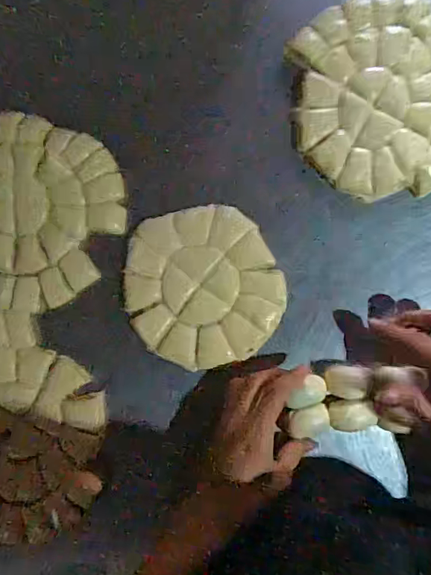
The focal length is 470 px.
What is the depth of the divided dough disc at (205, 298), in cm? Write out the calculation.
Edges: (205, 205), (205, 370)
Real span ≈ 17.5 cm
Span in the image = 370 - 205 = 165 px
Distance = focal length * real span / span in the image = 470 * 17.5 / 165 = 49.8 cm
